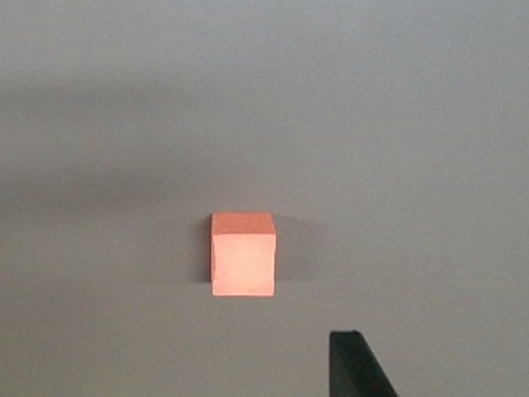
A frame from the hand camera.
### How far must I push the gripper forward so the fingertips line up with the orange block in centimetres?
41.5

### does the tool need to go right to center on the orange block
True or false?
true

